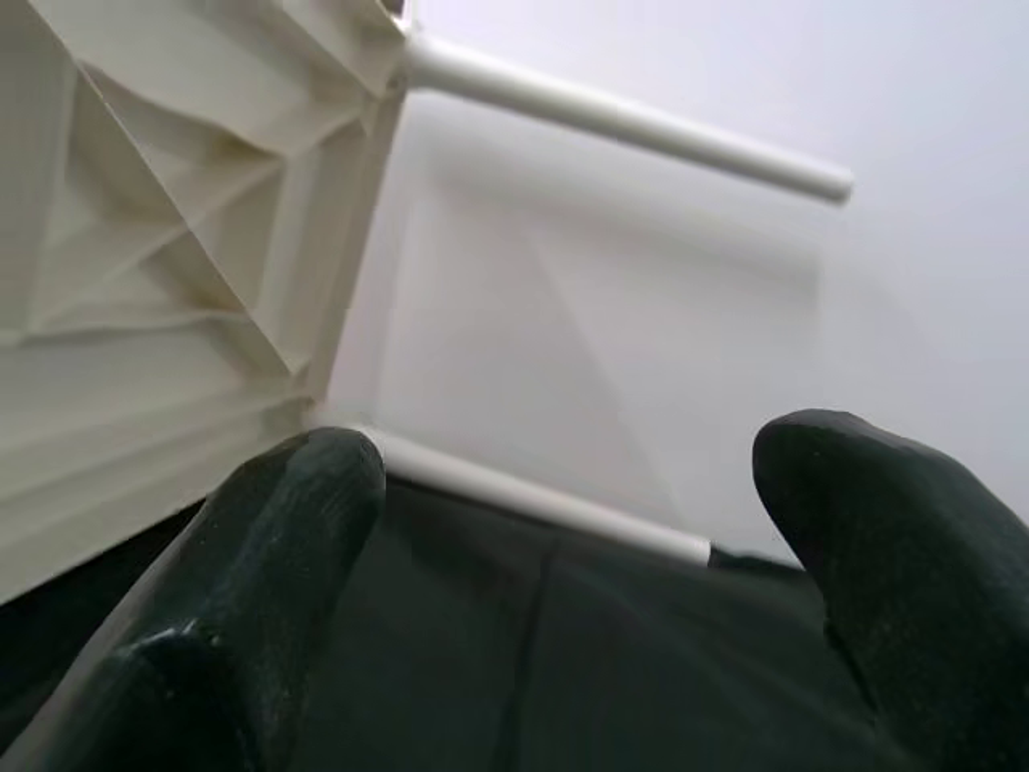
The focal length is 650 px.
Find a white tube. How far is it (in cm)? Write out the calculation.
Location: (441, 65)
Edges: (405, 56), (846, 197)
Size in pixels = sqrt((846 - 405)**2 + (197 - 56)**2) = 463 px
Actual size ~ 35.2 cm
Distance = focal length * actual size / size in pixels = 650 * 35.2 / 463 = 49.4 cm
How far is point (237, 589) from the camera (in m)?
0.06
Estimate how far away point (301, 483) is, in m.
0.08
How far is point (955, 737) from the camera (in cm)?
6.1
